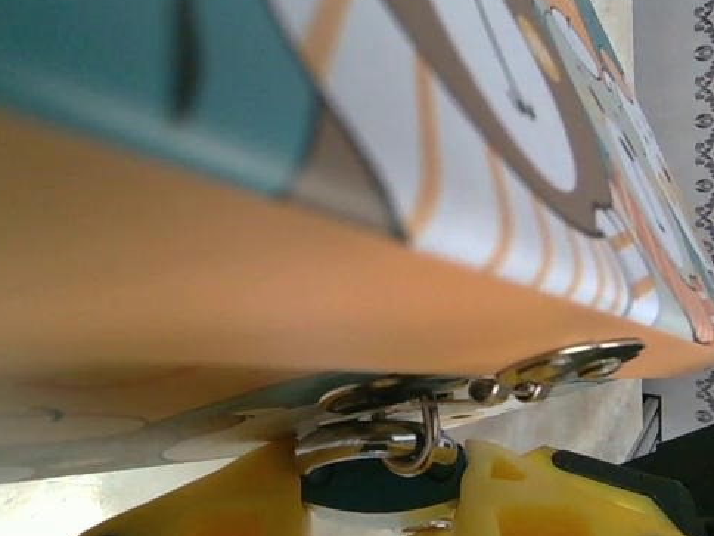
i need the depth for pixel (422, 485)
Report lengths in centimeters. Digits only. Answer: 8.3
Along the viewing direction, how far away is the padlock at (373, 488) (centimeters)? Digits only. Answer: 8.3
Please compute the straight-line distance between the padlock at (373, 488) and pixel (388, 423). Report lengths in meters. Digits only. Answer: 0.012
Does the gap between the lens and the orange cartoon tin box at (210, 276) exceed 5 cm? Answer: Nope.
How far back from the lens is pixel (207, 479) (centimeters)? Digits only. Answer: 7.9
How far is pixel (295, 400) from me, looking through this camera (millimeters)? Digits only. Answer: 73
